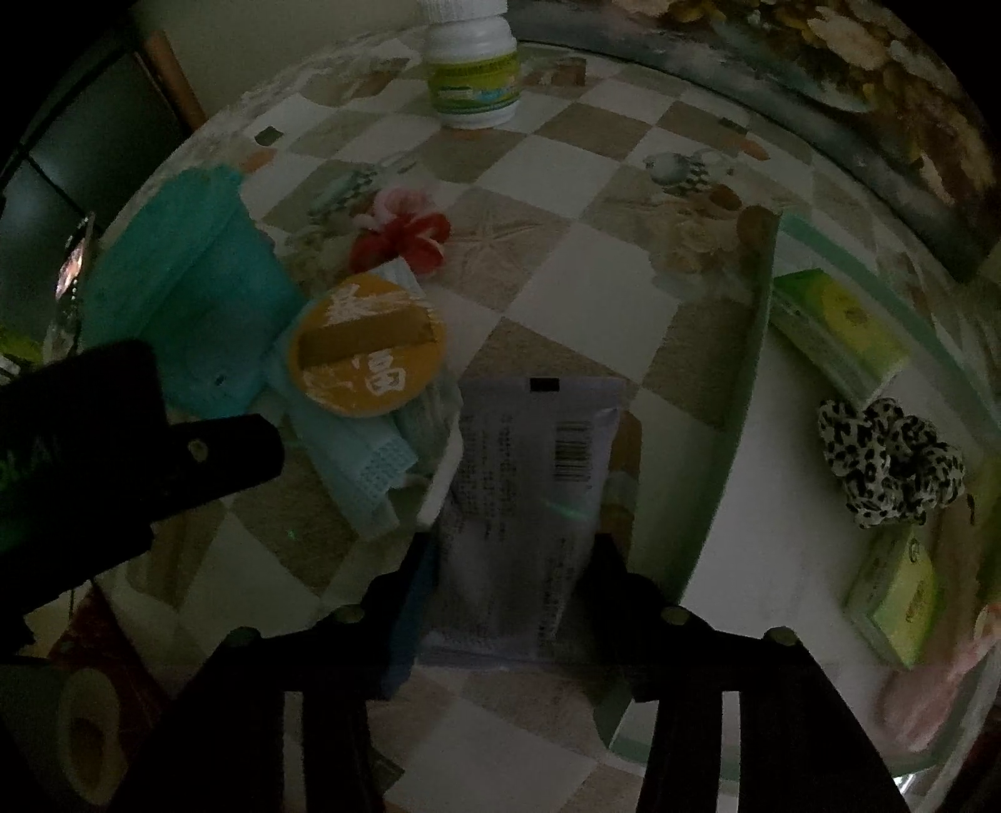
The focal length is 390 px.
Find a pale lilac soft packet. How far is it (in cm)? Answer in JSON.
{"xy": [526, 501], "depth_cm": 11.4}
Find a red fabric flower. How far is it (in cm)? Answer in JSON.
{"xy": [407, 238], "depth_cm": 14.4}
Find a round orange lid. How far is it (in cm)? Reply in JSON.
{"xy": [366, 344], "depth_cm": 11.2}
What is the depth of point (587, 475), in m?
0.11
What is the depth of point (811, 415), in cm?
12.8
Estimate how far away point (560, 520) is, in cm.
11.0
